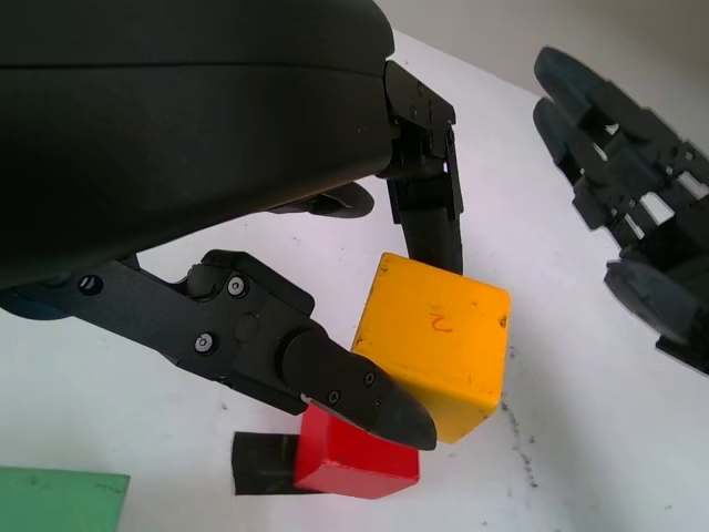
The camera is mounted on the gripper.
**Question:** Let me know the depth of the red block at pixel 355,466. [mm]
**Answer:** 177 mm

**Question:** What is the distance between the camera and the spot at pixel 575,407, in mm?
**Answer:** 336 mm

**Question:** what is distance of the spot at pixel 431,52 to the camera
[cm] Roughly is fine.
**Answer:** 60 cm

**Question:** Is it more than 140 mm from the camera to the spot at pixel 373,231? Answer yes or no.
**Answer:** yes

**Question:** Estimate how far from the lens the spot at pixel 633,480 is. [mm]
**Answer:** 323 mm

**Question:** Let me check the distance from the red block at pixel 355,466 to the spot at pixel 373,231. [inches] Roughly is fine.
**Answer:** 8 in

